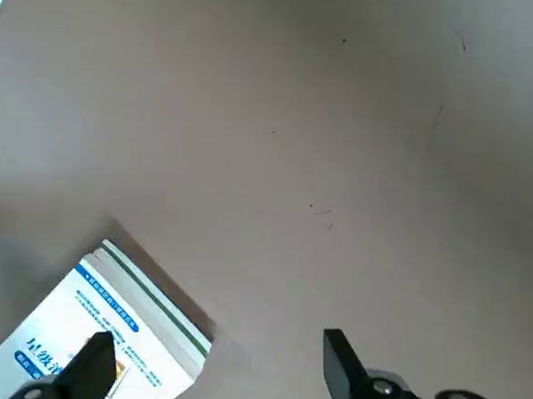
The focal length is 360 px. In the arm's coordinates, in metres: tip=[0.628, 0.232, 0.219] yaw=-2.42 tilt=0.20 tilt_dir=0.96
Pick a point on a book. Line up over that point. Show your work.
Book: at (105, 295)
Going straight down, the gripper lands at: (274, 228)
Offset right in the picture ≈ -0.165 m
Offset up in the picture ≈ -0.064 m
Picture right, in the arm's axes = (cos(yaw), sin(yaw)) = (cos(-2.42), sin(-2.42)) = (-0.751, -0.661)
Picture up, in the arm's axes = (-sin(yaw), cos(yaw)) = (0.661, -0.751)
Move = offset right × picture right + offset up × picture up = -0.165 × (-0.751, -0.661) + (-0.064) × (0.661, -0.751) = (0.082, 0.157) m
Goal = tip + move = (0.628, 0.232) + (0.082, 0.157) = (0.710, 0.389) m
Distance to move = √(0.082² + 0.157²) = 0.177 m
Lined up before the move (within 0.02 m)? 0.177 ≥ 0.02, so no
